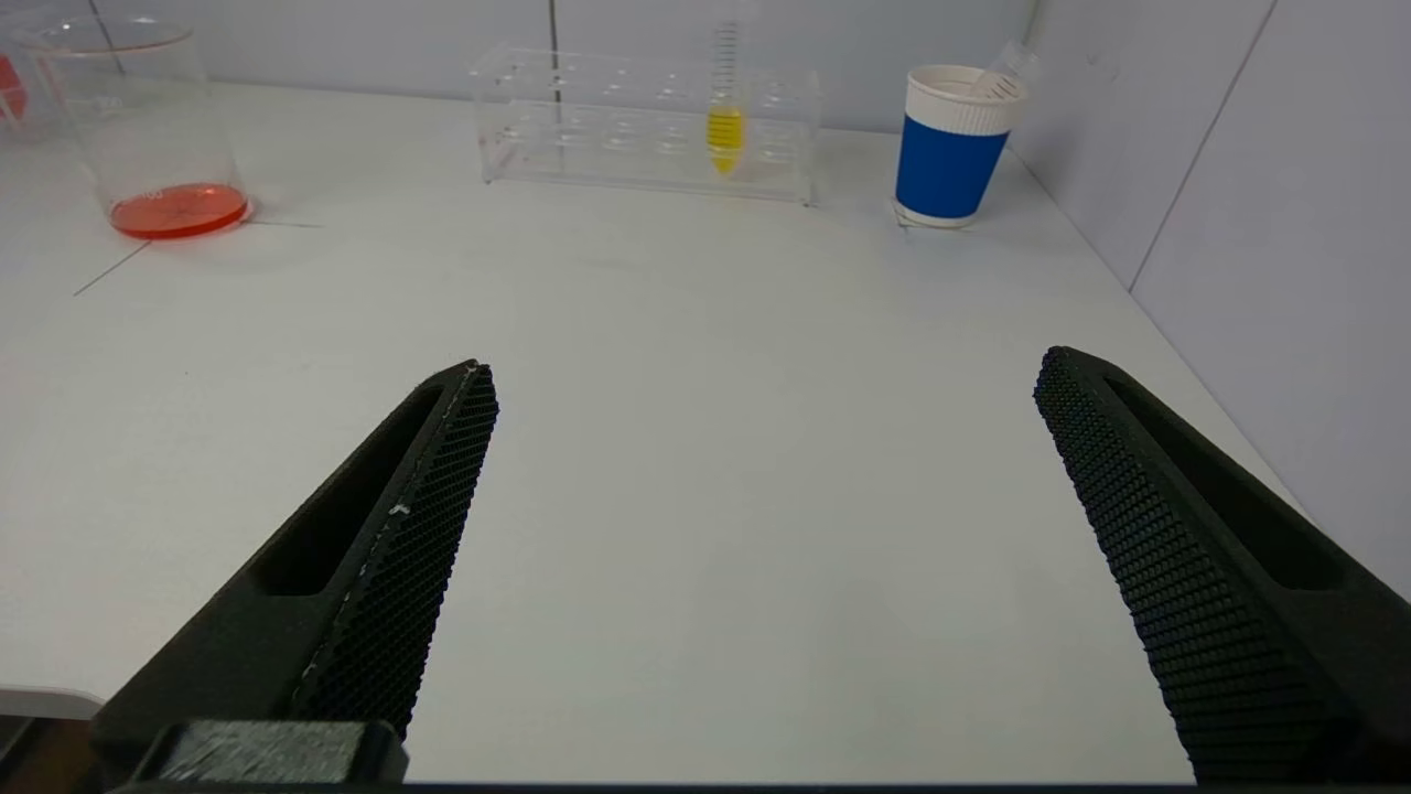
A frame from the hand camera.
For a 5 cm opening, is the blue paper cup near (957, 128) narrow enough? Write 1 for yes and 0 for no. 0
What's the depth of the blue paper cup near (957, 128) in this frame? Approximately 0.451 m
